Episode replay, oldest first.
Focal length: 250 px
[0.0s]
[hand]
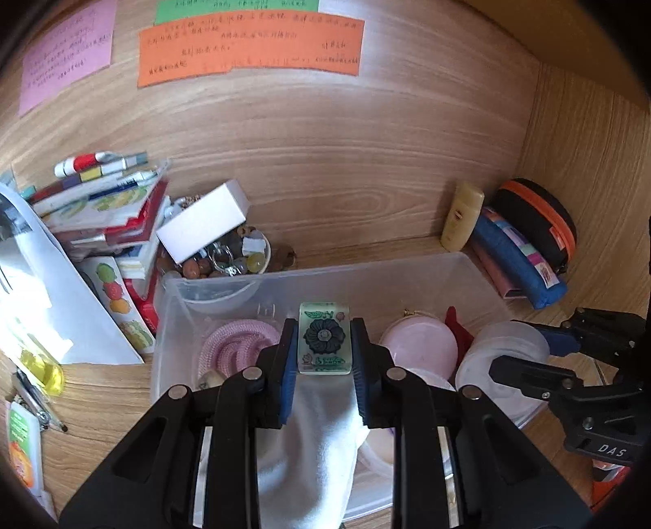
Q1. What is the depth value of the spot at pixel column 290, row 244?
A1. 30.1 centimetres.

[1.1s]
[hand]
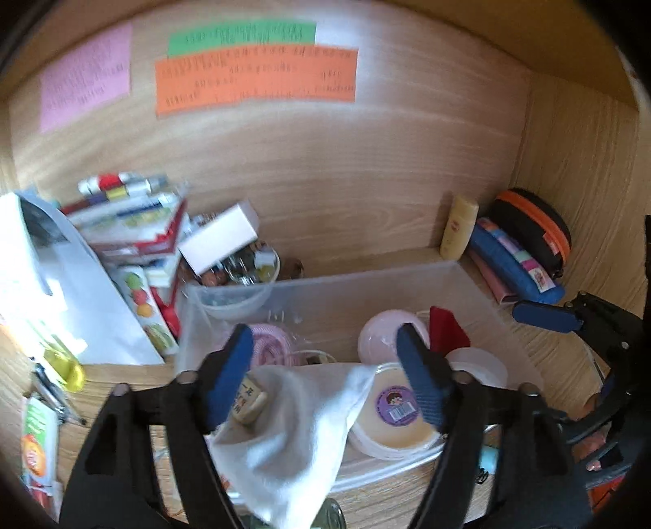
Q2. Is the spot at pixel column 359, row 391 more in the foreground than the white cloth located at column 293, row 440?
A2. No.

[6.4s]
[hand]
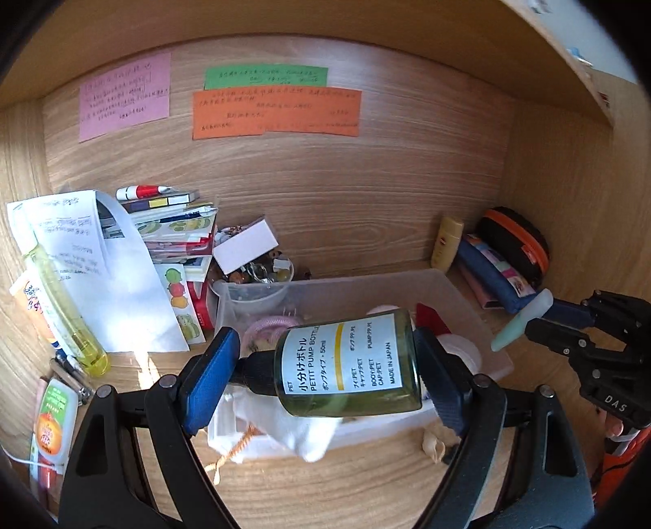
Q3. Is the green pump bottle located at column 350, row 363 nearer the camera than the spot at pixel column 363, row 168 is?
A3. Yes.

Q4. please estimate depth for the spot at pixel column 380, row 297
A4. 29.5 centimetres.

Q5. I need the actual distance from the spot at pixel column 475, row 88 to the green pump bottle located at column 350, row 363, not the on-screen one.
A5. 44.6 centimetres.

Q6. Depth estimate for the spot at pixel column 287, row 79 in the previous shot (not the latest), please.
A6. 19.8 centimetres.

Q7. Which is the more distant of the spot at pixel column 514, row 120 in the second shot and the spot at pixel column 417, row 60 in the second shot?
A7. The spot at pixel column 514, row 120 in the second shot.

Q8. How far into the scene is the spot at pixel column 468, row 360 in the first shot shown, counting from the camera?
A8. 13.5 centimetres.

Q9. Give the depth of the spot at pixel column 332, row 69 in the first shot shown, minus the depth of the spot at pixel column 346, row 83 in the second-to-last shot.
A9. -3.2 centimetres.

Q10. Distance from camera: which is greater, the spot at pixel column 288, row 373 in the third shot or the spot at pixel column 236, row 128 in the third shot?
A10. The spot at pixel column 236, row 128 in the third shot.

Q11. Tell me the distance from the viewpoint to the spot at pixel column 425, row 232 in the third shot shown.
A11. 41.9 centimetres.

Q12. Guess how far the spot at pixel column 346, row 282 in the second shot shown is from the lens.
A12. 21.6 centimetres.

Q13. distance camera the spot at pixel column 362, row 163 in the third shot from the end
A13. 26.3 centimetres.

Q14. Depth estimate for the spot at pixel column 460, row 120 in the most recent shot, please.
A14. 31.1 centimetres.

